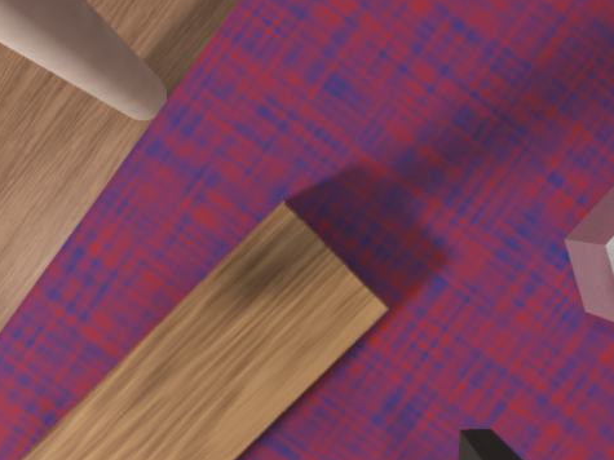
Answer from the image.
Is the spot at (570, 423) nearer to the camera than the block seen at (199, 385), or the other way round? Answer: the block seen at (199, 385)
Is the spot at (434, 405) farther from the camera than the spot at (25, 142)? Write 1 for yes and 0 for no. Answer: 0
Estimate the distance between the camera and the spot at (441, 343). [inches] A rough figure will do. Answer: 7 in
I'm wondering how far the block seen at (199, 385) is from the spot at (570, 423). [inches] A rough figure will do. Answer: 4 in
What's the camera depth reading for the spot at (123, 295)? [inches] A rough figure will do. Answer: 6 in
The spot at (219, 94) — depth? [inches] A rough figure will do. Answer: 6 in
